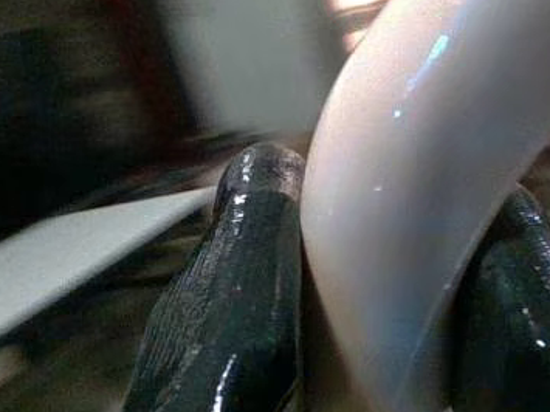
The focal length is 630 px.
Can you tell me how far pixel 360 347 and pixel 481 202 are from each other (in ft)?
0.07

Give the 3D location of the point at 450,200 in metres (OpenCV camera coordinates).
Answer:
(0.017, -0.001, 0.062)

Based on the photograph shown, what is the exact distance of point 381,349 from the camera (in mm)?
70

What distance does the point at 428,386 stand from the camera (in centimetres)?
7.2

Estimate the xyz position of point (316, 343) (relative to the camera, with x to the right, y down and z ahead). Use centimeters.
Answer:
(0.5, 1.5, 7.2)

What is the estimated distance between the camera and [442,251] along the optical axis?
64 mm

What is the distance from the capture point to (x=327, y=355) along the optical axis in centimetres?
7.2

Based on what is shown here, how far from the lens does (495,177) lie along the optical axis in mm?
61

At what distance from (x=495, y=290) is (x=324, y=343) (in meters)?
0.02

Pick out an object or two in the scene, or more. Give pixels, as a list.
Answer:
- white curved handle [519, 64]

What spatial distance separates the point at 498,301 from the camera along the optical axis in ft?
0.20

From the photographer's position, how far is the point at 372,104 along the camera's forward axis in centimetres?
6.4

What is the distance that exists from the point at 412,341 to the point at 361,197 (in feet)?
0.06

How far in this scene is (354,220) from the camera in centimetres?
6.5
